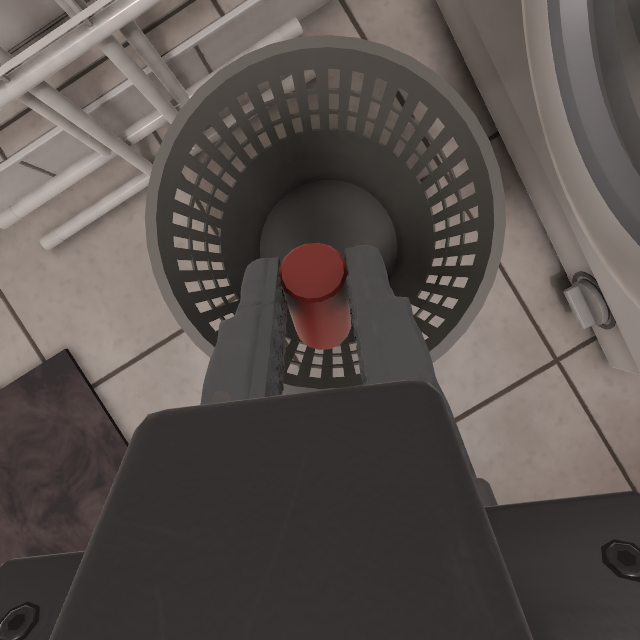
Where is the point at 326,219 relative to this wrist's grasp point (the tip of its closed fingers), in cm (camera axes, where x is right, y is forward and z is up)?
(1.0, 51.5, 12.1)

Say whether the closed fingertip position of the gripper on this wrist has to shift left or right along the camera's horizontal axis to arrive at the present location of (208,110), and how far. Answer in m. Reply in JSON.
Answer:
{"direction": "left", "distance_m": 0.089}

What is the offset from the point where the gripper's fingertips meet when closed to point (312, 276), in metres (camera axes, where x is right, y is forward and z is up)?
(-0.001, -0.016, -0.002)

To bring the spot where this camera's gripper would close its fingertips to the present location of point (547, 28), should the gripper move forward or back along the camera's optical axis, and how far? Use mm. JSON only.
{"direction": "forward", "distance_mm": 166}

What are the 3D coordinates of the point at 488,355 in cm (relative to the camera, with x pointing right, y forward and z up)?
(23.0, 69.1, -4.8)

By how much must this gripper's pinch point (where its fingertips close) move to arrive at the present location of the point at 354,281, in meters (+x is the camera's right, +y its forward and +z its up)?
(0.011, -0.026, -0.004)

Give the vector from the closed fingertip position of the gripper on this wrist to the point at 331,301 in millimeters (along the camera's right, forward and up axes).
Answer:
(5, -16, -9)

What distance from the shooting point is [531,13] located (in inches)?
13.57

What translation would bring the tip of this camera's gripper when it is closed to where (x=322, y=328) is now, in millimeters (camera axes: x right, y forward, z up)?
(2, -1, -18)

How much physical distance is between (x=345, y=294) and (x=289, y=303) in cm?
1.8

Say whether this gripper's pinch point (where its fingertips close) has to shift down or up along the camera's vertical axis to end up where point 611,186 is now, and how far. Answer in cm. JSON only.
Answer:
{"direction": "up", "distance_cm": 6.9}

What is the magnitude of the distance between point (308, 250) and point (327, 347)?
4.2 cm

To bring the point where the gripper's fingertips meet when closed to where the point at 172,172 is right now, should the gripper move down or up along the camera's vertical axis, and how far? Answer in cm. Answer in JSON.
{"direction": "up", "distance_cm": 10.6}

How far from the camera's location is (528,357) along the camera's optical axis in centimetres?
69.0

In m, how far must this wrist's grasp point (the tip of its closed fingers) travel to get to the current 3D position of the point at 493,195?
0.28

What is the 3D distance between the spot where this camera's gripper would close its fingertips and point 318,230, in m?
0.53

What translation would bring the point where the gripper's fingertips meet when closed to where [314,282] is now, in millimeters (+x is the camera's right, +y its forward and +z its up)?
(0, -17, -4)

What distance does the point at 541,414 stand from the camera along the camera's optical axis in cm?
69.4

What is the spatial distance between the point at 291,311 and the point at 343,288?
0.02m

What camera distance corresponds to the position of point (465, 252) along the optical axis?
1.468ft
